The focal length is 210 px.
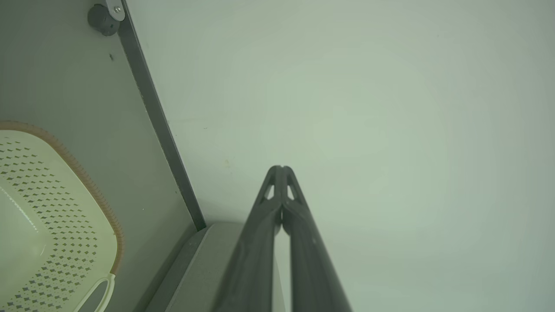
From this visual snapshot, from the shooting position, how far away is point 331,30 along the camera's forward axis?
48.8cm

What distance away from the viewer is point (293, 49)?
0.518 metres

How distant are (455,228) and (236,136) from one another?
2.606 feet

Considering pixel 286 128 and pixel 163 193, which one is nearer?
pixel 286 128

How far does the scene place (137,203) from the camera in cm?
60.0

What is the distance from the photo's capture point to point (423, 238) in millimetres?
743

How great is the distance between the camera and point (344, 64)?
521 millimetres

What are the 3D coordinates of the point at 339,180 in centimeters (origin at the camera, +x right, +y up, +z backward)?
(20.0, -4.8, -69.0)

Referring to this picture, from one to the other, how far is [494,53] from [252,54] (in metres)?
0.561

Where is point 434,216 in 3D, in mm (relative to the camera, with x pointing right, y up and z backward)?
(518, -166, -686)

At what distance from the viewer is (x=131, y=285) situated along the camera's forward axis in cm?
56.6

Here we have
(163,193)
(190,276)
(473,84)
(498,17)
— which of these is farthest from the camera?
(163,193)

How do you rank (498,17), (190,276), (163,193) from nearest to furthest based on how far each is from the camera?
(498,17), (190,276), (163,193)

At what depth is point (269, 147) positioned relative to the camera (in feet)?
2.174

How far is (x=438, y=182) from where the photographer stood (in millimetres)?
627

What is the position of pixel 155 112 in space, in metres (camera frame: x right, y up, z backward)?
(-0.376, 0.163, -0.641)

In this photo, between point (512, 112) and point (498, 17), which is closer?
point (498, 17)

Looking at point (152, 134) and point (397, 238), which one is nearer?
point (152, 134)

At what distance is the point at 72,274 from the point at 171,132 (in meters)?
0.441

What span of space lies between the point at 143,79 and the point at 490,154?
0.993m

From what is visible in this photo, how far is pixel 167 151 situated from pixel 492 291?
1406 mm

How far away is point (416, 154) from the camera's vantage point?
0.600 m

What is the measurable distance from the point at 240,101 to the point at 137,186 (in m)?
0.386
